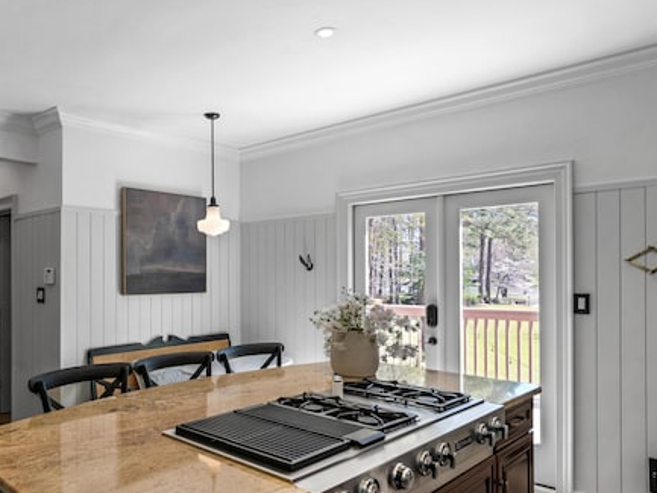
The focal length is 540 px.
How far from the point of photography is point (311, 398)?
79.6 inches

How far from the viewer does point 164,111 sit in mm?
4045

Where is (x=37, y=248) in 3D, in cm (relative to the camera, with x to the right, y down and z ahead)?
(-235, 1, 420)

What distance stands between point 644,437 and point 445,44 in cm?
246

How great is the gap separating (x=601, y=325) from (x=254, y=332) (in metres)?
3.00

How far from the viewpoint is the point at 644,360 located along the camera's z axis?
317cm

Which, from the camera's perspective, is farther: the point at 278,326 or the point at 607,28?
the point at 278,326

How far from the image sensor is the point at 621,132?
3.31 m

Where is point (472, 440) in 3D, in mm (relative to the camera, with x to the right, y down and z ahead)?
(496, 677, 1896)

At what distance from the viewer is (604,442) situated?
10.8 ft

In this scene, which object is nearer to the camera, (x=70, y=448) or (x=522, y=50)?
(x=70, y=448)

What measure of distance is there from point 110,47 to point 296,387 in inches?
82.6

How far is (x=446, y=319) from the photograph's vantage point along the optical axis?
398 centimetres

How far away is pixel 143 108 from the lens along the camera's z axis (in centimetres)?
396

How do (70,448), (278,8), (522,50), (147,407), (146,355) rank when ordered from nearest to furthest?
(70,448) → (147,407) → (278,8) → (522,50) → (146,355)

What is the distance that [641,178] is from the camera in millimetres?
3217

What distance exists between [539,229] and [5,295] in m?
4.91

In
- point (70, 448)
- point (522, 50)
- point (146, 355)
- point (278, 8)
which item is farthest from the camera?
point (146, 355)

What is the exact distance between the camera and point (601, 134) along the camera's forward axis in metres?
3.37

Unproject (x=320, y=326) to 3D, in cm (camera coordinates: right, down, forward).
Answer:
(-4, 38, 256)

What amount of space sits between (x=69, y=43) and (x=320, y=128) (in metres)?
2.21

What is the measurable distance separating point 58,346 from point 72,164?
1394mm
